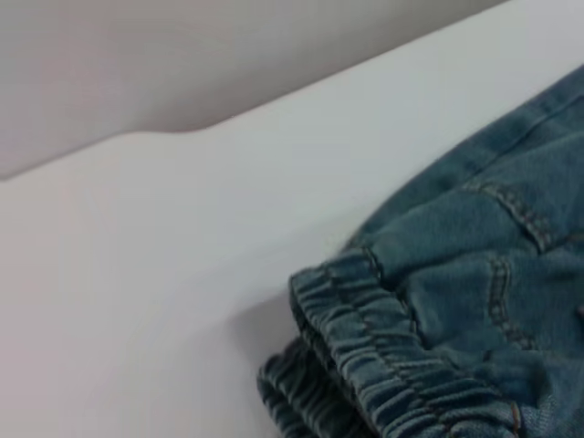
camera-to-pixel (18, 373) distance:
288 millimeters.
estimated depth of pixel (117, 381):
280 millimeters.
pixel (161, 380) distance from pixel (18, 373):
77 millimeters.
pixel (295, 72) depth value:
392 millimeters.
pixel (426, 132) distance from lens:
344 millimeters.
direct distance pixel (117, 381)–pixel (426, 132):
227 millimeters.
